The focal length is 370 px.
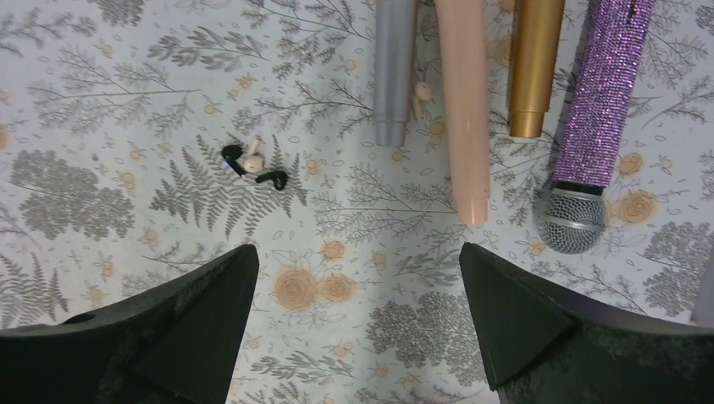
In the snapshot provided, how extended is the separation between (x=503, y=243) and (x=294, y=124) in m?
0.220

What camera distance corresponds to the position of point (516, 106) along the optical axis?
0.957 ft

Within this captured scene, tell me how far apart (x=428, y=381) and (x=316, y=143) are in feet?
0.854

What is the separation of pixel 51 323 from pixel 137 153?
0.215m

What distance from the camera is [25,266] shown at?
38.0 centimetres

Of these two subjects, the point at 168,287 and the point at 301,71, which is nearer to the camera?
the point at 168,287

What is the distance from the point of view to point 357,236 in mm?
344

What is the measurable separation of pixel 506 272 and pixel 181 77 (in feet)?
1.093

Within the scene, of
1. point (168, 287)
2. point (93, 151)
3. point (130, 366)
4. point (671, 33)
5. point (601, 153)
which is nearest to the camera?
point (130, 366)

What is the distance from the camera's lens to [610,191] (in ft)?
1.044

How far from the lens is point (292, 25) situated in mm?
317

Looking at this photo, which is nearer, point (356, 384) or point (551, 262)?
point (551, 262)

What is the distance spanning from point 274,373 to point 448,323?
0.612 ft

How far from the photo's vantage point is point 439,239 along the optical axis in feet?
1.110

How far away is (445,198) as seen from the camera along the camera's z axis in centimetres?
33.2

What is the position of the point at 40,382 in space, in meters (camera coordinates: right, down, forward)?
(-0.046, 0.027, 0.053)

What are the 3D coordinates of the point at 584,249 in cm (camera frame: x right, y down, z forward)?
(18.1, 3.8, 28.6)

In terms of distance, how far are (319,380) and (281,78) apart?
300 millimetres

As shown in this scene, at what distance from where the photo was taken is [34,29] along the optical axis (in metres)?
0.337

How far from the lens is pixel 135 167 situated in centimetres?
35.1

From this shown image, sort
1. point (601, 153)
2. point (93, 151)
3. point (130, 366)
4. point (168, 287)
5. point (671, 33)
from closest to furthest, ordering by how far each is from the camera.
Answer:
point (130, 366) < point (168, 287) < point (601, 153) < point (671, 33) < point (93, 151)

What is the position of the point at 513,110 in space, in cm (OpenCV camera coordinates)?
(12.7, -7.4, 29.4)

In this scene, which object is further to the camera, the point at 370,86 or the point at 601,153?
the point at 370,86
